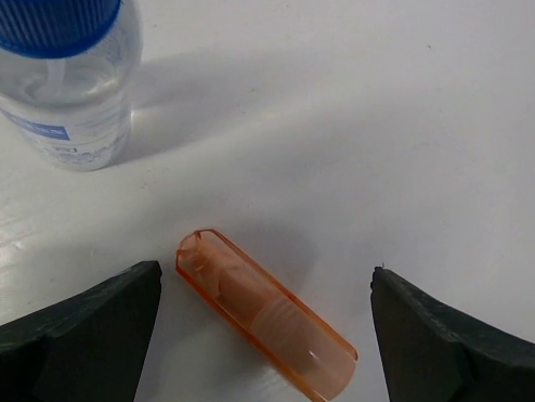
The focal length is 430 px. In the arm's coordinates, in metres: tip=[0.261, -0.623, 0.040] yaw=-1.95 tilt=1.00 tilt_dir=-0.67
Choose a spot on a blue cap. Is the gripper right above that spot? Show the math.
Blue cap: pixel (52, 18)
Where the gripper would land: (256, 274)
Offset right in the picture ≈ -0.061 m
Offset up in the picture ≈ 0.037 m
Picture right, in the arm's axes = (cos(yaw), sin(yaw)) = (cos(-1.95), sin(-1.95)) = (-0.370, -0.929)
Picture up, in the arm's axes = (-sin(yaw), cos(yaw)) = (0.929, -0.370)
Move = offset right × picture right + offset up × picture up = -0.061 × (-0.370, -0.929) + 0.037 × (0.929, -0.370) = (0.057, 0.043) m
Target = tip + move = (0.261, -0.623) + (0.057, 0.043) = (0.318, -0.580) m
Distance to move = √(0.057² + 0.043²) = 0.071 m
Lined up (within 0.02 m)? 0.071 ≥ 0.02, so no
